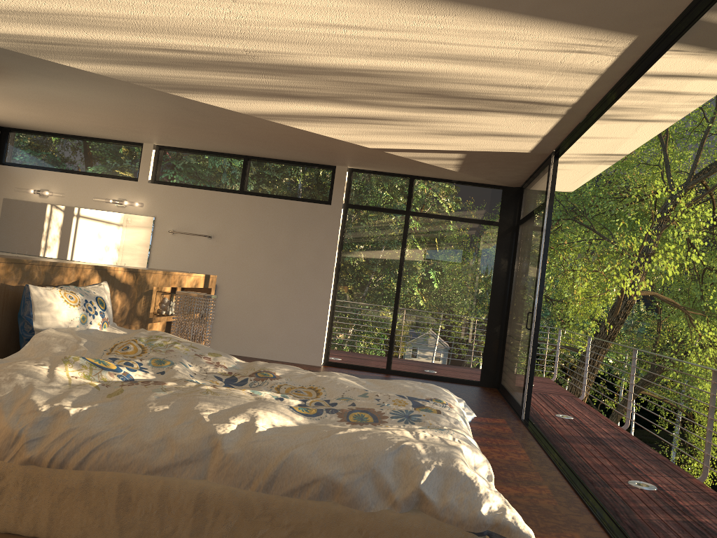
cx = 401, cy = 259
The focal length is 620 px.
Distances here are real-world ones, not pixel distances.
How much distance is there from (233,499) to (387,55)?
94.4 inches

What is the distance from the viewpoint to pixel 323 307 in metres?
7.59

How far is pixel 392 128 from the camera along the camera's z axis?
4746 mm

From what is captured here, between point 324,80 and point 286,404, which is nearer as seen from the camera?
point 286,404

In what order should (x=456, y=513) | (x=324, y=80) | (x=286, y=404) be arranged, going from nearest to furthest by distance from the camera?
(x=456, y=513), (x=286, y=404), (x=324, y=80)

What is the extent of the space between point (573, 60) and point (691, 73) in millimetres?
853

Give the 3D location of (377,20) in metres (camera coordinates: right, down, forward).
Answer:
(-0.11, -1.10, 2.85)

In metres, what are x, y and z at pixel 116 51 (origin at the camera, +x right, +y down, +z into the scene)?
(-1.43, -1.05, 3.11)

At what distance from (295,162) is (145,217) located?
6.46 ft

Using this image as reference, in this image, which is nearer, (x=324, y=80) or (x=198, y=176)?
(x=324, y=80)

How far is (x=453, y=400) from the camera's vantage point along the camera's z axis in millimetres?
2892

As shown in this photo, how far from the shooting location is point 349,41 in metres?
3.08

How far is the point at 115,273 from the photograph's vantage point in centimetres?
356

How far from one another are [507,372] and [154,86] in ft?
15.7

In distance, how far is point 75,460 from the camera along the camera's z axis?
1669 mm

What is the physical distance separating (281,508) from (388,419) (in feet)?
2.15

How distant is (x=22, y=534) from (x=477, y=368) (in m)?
6.27

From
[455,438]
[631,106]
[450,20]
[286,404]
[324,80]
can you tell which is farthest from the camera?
[631,106]

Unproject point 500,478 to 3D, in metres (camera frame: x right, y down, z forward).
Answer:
(0.59, 1.31, 3.72)

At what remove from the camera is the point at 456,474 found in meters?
1.71

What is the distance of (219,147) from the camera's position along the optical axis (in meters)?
7.11

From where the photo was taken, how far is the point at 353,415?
7.24 feet

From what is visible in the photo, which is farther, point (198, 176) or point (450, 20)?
point (198, 176)
